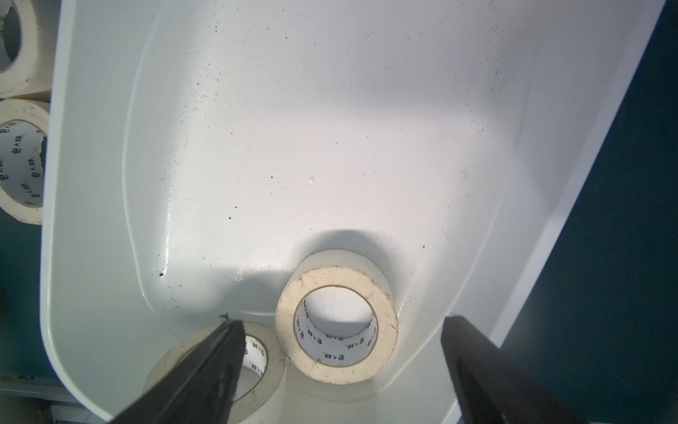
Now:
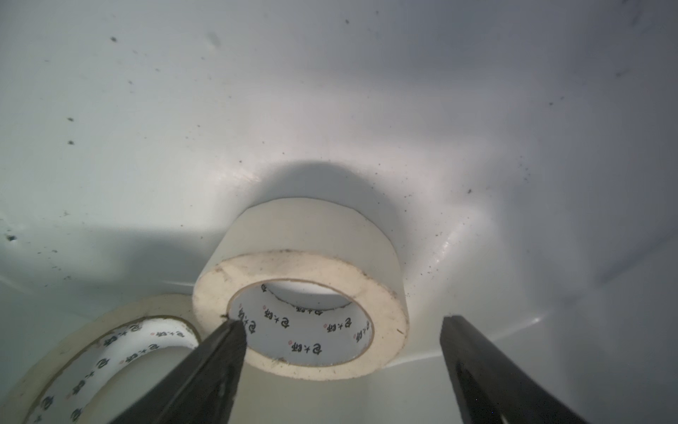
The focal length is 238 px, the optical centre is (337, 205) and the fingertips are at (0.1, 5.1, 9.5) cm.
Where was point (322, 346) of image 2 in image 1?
[344, 356]
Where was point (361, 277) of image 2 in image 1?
[370, 283]
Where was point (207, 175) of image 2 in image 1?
[292, 236]
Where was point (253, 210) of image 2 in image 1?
[312, 256]
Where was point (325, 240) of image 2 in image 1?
[352, 265]
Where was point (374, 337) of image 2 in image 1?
[378, 333]
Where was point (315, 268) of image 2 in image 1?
[348, 277]
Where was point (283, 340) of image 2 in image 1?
[319, 350]
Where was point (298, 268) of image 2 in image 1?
[340, 277]
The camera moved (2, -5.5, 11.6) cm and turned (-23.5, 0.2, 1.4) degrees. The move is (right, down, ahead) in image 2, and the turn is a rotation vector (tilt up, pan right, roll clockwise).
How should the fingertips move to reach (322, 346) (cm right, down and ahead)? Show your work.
In image 1: (344, 356)
Lens distortion: small
With the camera's turn undone = (344, 356) rotated by (23.5, -0.2, -1.4) degrees = (344, 242)
Disparity in y = 242 - 346 = -104 px
Pixels from centre = 242 - 205 = 37 px
Depth = (focal length * move down - pixels from centre * move ahead) / disparity = (238 * (-5.5) - 37 * 11.6) / (-104) = (-1309 - 429.2) / (-104) = -1738.2 / (-104) = 16.7 cm
Right of the camera: about -1.0 cm
Down from the camera: about 9.2 cm
Offset = (right, down, depth) - fingertips = (-1.0, 9.2, 16.7) - (0.1, 5.1, 9.5) = (-1.1, 4.1, 7.2) cm
Between the fingers? no
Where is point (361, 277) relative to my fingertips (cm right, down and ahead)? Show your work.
In image 1: (370, 283)
Lens distortion: small
With the camera's turn undone = (370, 283) rotated by (23.5, -0.2, -1.4) degrees = (368, 182)
Disparity in y = 182 - 277 = -95 px
Pixels from centre = 182 - 205 = -23 px
Depth = (focal length * move down - pixels from centre * move ahead) / disparity = (238 * (-5.5) - (-23) * 11.6) / (-95) = (-1309 - (-266.8)) / (-95) = -1042.2 / (-95) = 11.0 cm
Right of the camera: about 1.1 cm
Down from the camera: about 3.0 cm
Offset = (right, down, depth) - fingertips = (1.1, 3.0, 11.0) - (0.1, 5.1, 9.5) = (1.0, -2.1, 1.5) cm
Between the fingers? no
